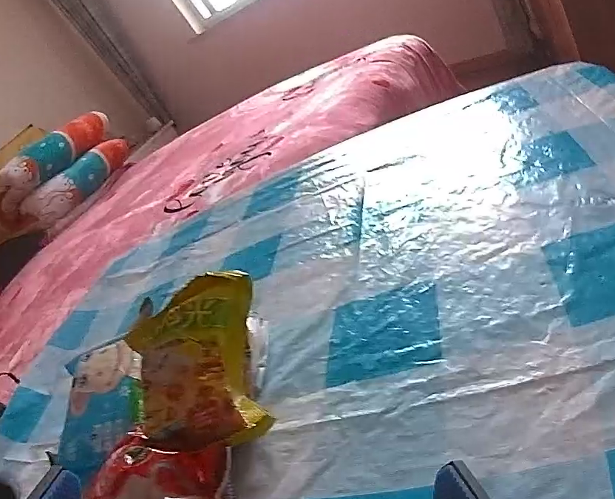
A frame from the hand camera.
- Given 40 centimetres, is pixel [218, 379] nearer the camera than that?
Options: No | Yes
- Yes
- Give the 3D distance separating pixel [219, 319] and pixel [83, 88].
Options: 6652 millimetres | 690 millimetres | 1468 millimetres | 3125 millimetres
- 3125 millimetres
